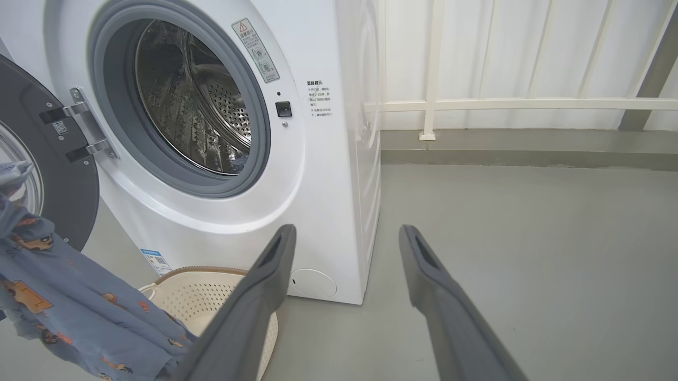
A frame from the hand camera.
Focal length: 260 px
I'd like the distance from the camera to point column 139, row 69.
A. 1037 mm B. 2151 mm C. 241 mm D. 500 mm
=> D. 500 mm
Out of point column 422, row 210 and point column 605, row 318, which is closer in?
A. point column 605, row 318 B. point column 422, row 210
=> A. point column 605, row 318
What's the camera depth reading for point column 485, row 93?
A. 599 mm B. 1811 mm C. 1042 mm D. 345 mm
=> C. 1042 mm
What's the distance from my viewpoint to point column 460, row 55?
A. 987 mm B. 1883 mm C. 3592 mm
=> A. 987 mm
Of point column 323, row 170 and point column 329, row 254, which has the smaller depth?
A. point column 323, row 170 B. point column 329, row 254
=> A. point column 323, row 170
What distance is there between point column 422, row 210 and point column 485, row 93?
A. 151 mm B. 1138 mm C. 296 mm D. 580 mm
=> D. 580 mm
